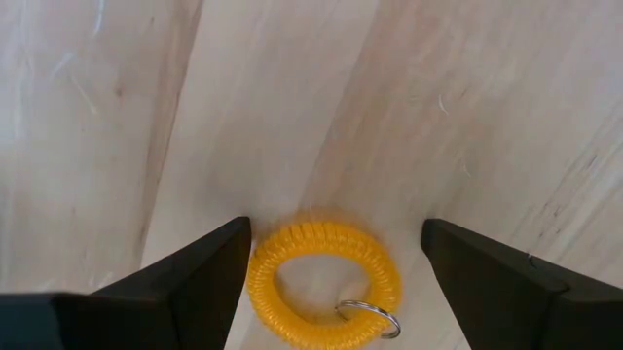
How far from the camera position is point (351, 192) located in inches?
3.36

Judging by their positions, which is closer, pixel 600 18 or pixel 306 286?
pixel 600 18

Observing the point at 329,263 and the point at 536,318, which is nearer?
the point at 536,318

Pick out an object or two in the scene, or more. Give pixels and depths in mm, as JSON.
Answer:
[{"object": "orange keychain", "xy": [323, 286], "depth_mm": 99}]

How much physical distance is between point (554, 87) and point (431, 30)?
33 mm

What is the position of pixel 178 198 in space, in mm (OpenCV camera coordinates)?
(-38, 6, 87)

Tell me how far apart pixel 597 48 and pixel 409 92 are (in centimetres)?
4.3

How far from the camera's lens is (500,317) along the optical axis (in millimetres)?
71

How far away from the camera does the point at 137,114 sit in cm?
8.4

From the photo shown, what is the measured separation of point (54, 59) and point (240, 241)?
0.228 feet

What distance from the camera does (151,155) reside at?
84 mm

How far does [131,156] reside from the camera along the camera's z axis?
0.086 m

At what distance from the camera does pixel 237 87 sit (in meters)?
0.080

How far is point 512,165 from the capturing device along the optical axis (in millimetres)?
82

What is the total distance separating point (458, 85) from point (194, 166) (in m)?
0.070

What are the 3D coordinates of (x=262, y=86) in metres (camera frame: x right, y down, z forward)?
(-0.013, -0.023, 0.079)

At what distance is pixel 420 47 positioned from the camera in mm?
75

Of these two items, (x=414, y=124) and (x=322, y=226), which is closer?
(x=414, y=124)
